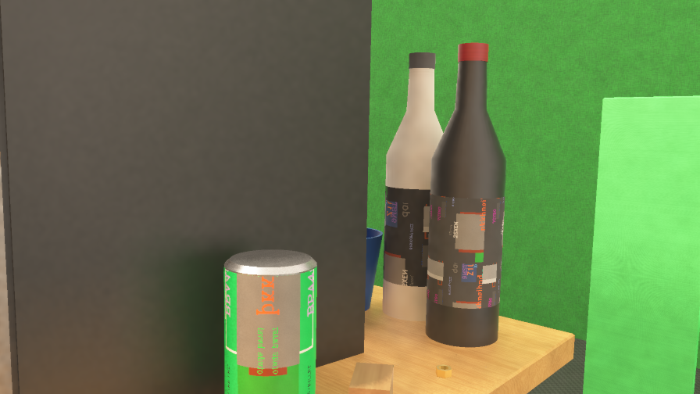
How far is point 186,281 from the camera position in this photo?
43.6 cm

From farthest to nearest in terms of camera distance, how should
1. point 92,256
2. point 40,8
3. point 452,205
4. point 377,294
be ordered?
point 377,294 > point 452,205 > point 92,256 > point 40,8

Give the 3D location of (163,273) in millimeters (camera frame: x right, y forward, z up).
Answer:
(-135, 424, -55)

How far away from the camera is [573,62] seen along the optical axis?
2722 mm

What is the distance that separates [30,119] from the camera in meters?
0.358

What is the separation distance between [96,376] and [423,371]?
27.2cm

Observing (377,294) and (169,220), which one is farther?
(377,294)

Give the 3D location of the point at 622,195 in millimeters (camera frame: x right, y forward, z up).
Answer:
(838, 1794, 6)

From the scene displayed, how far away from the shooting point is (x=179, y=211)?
0.427m

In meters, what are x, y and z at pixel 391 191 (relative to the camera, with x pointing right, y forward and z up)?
(0.047, 0.662, 0.007)

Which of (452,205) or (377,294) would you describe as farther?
(377,294)

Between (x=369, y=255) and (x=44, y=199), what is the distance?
381mm

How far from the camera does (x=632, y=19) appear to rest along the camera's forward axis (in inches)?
100.04

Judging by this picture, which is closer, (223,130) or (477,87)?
(223,130)

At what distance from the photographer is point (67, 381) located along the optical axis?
388mm

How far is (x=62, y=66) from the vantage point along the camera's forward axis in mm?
366

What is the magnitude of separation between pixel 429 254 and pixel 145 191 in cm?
30.6

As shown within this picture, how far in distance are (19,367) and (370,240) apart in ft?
1.262

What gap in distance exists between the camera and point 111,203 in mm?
394

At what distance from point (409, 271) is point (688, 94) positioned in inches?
89.60

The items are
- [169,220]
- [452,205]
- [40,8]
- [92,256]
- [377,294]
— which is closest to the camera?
[40,8]

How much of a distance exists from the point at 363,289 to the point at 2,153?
0.323m

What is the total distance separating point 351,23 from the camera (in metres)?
0.513
